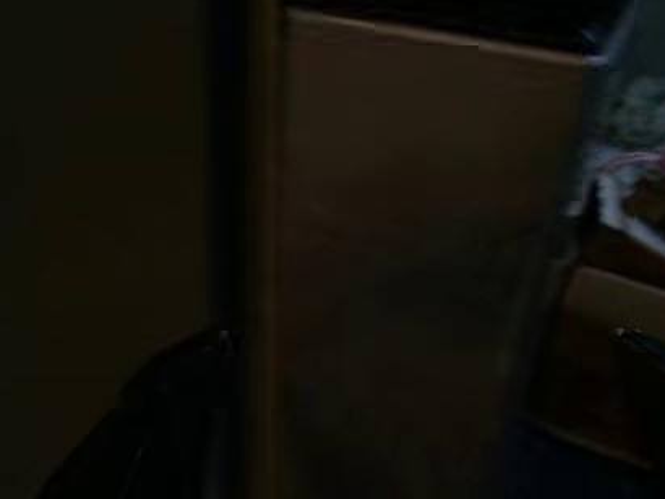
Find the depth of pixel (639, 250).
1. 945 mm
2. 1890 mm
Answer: 1.
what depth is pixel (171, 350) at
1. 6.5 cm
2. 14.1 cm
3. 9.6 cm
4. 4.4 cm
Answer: 3.
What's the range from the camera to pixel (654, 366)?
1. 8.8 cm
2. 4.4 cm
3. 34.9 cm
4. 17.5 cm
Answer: 1.
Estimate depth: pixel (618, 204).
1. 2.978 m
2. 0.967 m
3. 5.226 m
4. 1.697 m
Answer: 2.
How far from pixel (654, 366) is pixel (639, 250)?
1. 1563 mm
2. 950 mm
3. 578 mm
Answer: 2.
